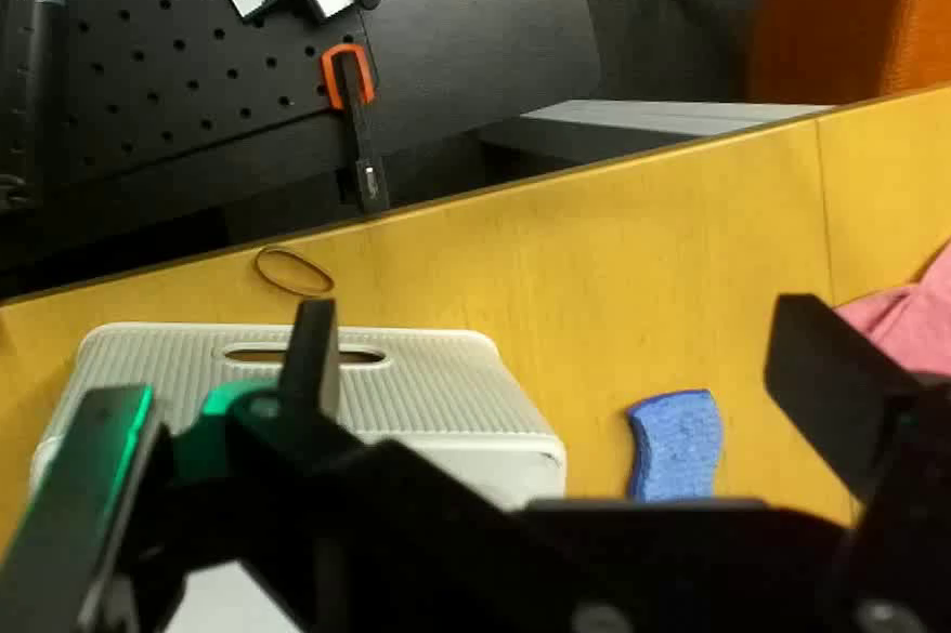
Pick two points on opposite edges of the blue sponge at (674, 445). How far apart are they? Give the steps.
True size ≈ 7.0 cm
Endpoints: (635, 446), (722, 445)
Apparent size = sqrt((722 - 635)^2 + (446 - 445)^2) = 87 px
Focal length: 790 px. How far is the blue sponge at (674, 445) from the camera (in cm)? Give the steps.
Depth = focal length * true size / apparent size = 790 * 7.0 / 87 = 63.6 cm
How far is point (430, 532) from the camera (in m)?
0.09
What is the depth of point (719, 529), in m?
0.10
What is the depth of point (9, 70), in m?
0.46
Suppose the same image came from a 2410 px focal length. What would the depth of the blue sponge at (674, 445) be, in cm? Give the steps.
Depth = focal length * true size / apparent size = 2410 * 7.0 / 87 = 193.9 cm
